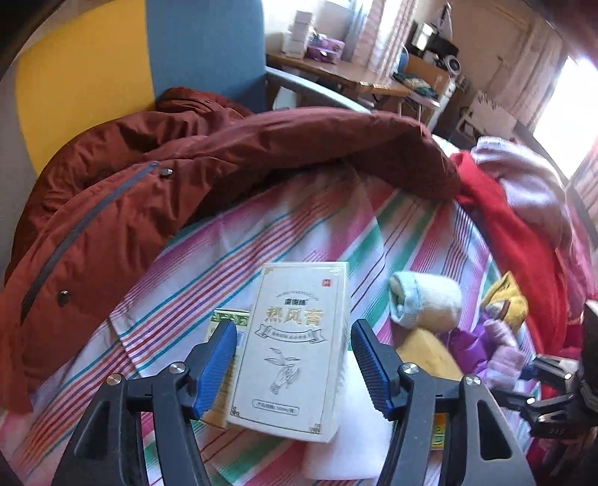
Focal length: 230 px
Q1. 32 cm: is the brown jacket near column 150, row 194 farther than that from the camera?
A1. no

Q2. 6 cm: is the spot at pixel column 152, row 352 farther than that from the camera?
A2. yes

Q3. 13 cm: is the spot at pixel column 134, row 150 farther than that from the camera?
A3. yes

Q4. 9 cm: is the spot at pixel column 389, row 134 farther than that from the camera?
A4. yes

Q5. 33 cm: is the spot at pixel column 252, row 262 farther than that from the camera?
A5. no

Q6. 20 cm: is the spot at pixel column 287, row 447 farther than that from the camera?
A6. no

